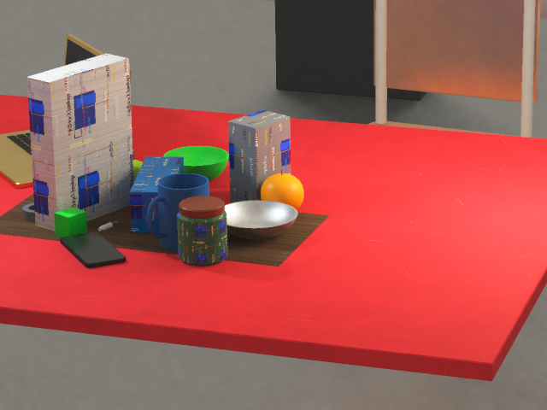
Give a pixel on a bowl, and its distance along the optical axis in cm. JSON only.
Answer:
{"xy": [259, 219], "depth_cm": 365.1}

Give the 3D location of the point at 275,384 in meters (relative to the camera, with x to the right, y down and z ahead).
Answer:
(0.005, 0.418, 4.798)

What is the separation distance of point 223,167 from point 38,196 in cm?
39.4

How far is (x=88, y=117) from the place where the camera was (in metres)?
3.626

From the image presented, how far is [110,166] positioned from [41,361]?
4.438ft

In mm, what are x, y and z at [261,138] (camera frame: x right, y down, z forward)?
(-21, -118, 3683)

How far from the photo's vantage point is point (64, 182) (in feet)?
11.852

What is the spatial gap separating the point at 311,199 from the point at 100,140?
407 mm

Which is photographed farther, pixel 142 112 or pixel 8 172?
pixel 142 112

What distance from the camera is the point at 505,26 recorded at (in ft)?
16.287

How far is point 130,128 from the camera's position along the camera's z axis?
3.715 m

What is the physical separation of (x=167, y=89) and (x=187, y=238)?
3.753 meters

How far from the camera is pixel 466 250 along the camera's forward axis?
3.512m

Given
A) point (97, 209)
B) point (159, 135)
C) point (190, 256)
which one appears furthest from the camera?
point (159, 135)

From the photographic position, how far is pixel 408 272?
11.225ft

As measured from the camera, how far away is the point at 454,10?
5.007 metres

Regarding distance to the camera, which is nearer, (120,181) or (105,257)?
(105,257)

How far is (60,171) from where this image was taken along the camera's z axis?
3.599 m
